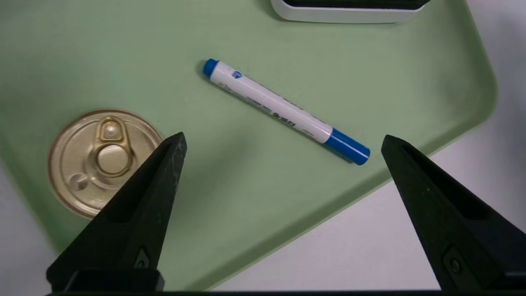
Question: Measure how far the gold-lidded can near (104, 160) and the marker near (279, 109) are from each other.
Answer: Close to 120 millimeters.

Question: Can the hand, opened 30 millimeters, get around the marker near (279, 109)? Reply YES or NO.
Answer: YES.

Question: So how long's the marker near (279, 109)?
Answer: It comes to about 144 millimeters.

Question: Compare the gold-lidded can near (104, 160) with the marker near (279, 109): which one is closer to the camera?
Answer: The gold-lidded can is nearer the lens.

